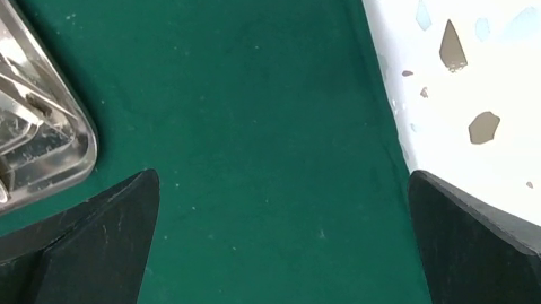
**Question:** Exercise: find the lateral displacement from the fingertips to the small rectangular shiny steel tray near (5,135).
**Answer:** 17.7 cm left

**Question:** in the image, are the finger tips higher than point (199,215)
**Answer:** yes

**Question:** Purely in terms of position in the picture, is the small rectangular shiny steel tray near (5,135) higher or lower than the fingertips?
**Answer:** higher

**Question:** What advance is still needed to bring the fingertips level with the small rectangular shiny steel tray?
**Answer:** approx. 9.3 cm

